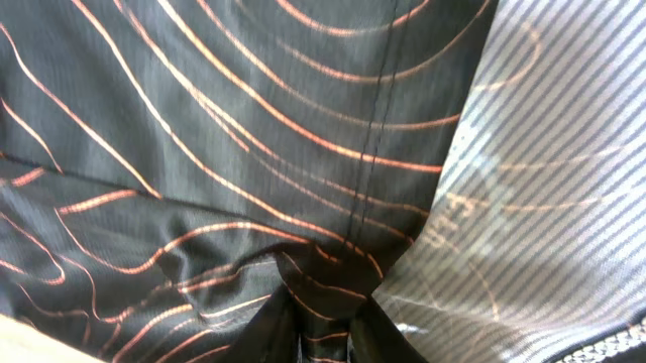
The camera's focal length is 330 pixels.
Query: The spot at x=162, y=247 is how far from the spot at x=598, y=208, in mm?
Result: about 121 mm
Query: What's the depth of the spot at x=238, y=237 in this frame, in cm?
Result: about 10.1 cm
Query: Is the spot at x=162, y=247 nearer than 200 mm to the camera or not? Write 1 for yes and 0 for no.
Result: 1
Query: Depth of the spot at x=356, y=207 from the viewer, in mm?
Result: about 86 mm
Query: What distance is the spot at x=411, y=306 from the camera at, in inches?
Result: about 3.5 in
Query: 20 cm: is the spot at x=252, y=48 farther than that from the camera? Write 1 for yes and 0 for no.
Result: 0
